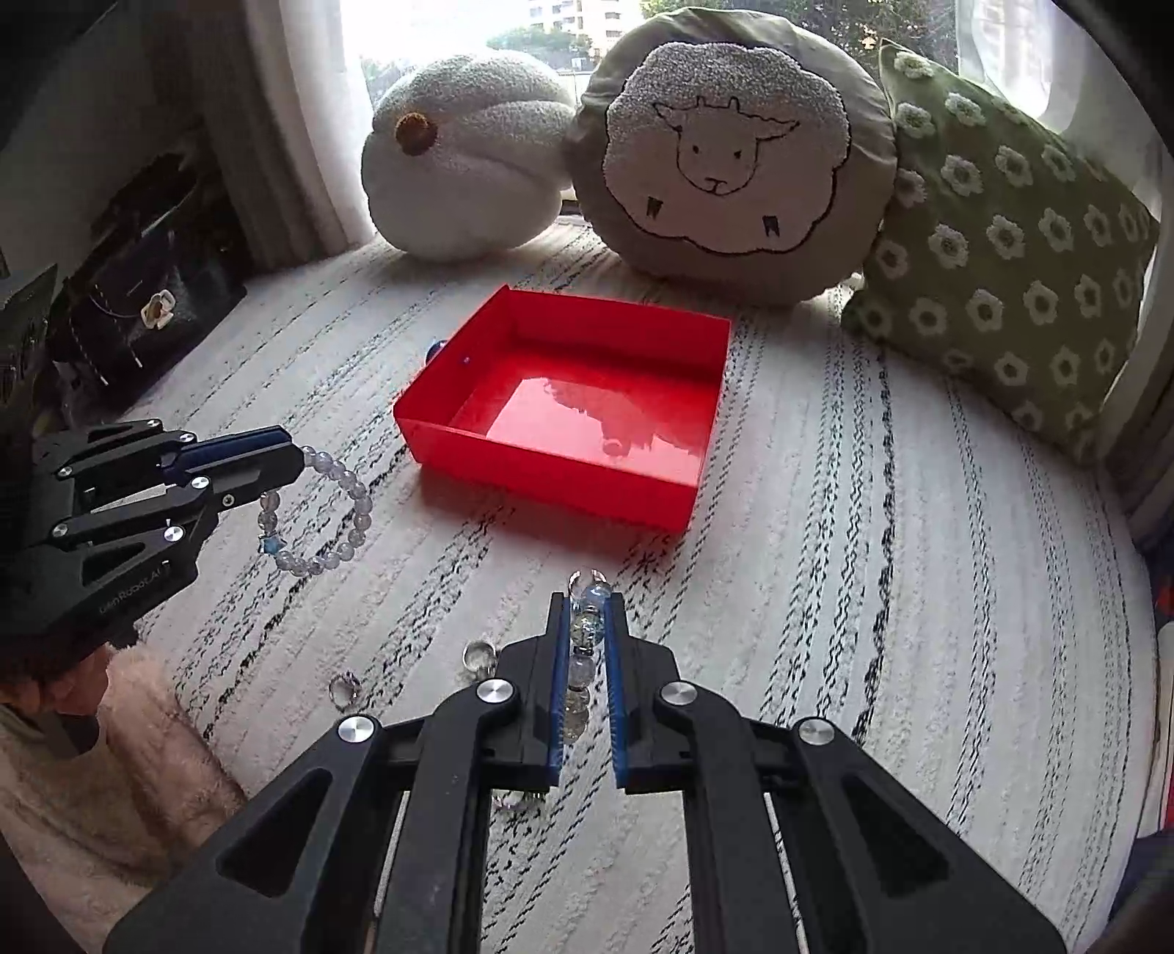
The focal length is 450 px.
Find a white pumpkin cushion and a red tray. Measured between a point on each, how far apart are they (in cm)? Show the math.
White pumpkin cushion: at (462, 157), depth: about 41.0 cm
Red tray: at (560, 398), depth: about 35.4 cm
Difference across the image: about 33.8 cm
Depth difference = 41.0 - 35.4 = 5.6 cm
Distance = sqrt(difference across the image^2 + depth difference^2) = sqrt(33.8^2 + 5.6^2) = 34.3 cm
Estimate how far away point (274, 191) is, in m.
0.523
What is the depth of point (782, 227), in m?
0.347
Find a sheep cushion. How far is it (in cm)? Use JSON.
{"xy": [731, 153], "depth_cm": 31.4}
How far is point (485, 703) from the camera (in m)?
0.070
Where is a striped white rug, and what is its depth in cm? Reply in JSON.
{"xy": [886, 561], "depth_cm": 25.2}
